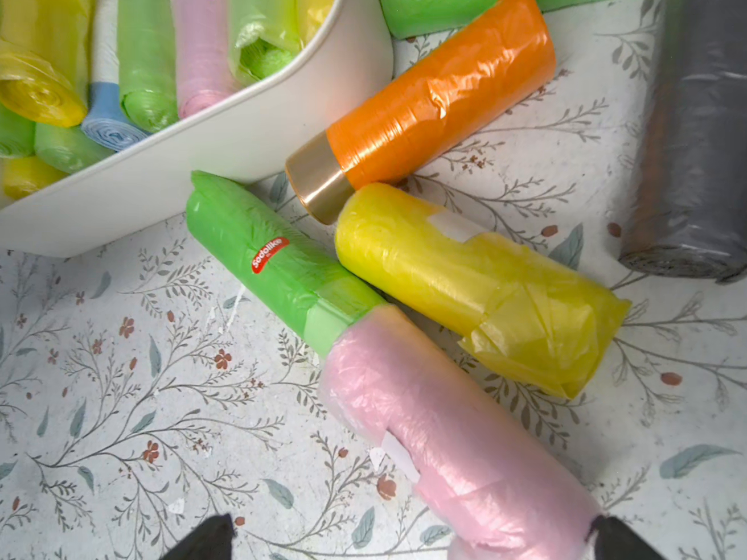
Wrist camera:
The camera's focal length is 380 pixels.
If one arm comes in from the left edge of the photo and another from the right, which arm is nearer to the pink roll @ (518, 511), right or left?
Right

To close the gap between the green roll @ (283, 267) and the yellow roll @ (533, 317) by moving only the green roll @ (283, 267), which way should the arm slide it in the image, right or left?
Right

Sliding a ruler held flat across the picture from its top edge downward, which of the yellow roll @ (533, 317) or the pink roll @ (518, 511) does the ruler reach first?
The yellow roll

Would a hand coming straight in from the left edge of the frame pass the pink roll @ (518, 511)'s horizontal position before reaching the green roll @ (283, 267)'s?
No

